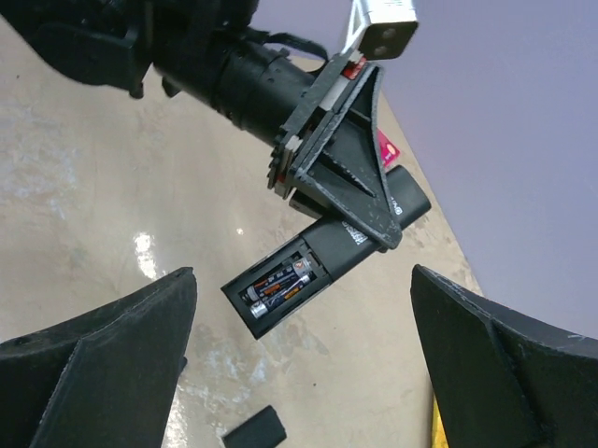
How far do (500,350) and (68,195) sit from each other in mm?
465

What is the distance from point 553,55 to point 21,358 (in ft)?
2.348

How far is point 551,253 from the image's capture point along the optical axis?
58.2 cm

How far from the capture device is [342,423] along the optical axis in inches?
17.28

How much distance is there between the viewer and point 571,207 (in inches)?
21.78

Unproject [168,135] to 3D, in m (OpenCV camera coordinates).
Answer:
(-0.195, -0.133, 0.517)

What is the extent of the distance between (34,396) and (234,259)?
417 mm

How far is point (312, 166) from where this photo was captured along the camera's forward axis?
0.766ft

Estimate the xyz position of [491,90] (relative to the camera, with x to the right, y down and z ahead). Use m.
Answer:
(0.326, -0.246, 0.640)

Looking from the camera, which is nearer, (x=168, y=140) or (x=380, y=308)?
(x=168, y=140)

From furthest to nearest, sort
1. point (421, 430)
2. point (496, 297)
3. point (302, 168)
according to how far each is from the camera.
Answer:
1. point (496, 297)
2. point (421, 430)
3. point (302, 168)

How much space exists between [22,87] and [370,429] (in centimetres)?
60.5

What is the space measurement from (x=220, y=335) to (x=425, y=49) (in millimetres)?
681

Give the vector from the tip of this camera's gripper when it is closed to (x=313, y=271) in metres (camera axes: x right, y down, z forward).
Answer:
(0.006, 0.009, 0.086)

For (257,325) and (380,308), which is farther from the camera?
(380,308)

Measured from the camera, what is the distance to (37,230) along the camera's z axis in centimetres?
38.4

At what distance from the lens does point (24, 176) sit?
15.87 inches

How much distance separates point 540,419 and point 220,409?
379mm

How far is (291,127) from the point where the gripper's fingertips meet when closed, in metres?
0.105

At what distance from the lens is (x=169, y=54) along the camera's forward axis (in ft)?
0.775

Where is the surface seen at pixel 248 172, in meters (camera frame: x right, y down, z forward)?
(-0.088, -0.086, 0.553)

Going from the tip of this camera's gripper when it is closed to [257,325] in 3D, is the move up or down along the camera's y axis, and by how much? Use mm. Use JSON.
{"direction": "down", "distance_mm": 41}

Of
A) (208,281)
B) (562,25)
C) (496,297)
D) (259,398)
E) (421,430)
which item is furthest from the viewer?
(496,297)

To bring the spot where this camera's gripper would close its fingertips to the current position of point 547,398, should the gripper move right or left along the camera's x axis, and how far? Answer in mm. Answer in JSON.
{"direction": "right", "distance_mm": 44}

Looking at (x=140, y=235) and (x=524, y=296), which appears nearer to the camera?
(x=140, y=235)

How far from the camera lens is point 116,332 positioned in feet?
0.281

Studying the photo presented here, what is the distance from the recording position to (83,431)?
2.95 inches
